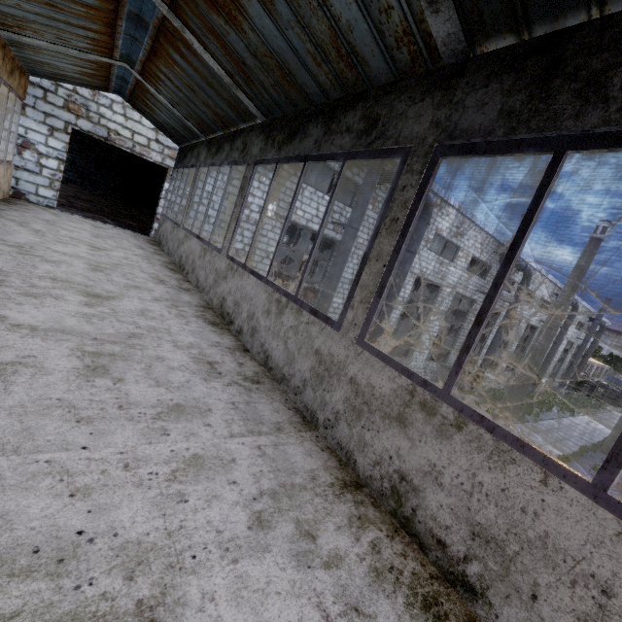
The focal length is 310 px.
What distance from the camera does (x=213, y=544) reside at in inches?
54.1

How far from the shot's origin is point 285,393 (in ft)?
9.86

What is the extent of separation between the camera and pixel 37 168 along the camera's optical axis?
26.3ft

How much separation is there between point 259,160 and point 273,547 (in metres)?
4.54

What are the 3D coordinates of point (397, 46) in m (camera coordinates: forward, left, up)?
(2.32, -0.65, 1.98)

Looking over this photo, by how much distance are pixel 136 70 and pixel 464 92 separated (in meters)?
6.63

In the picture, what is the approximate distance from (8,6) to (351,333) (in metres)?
6.44

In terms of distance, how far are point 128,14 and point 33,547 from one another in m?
5.81

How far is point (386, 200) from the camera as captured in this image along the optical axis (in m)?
2.44

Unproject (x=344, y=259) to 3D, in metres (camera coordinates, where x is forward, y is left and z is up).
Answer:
(12.84, -1.38, 2.11)

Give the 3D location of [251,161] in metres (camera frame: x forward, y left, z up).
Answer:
(4.73, 0.91, 2.27)

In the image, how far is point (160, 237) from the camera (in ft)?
30.2

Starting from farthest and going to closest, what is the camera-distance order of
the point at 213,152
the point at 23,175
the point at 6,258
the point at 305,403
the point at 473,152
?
the point at 23,175
the point at 213,152
the point at 6,258
the point at 305,403
the point at 473,152

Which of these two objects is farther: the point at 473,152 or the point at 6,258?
the point at 6,258

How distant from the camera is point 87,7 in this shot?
4.05m

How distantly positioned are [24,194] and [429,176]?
10.3 m

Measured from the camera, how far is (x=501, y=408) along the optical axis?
795 cm

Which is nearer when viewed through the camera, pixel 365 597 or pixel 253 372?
pixel 365 597

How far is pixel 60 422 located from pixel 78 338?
1.13 meters

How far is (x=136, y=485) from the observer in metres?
1.52

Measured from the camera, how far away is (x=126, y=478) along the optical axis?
153 centimetres

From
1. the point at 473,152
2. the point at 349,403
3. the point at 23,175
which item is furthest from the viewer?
the point at 23,175

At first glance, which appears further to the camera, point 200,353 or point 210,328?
point 210,328
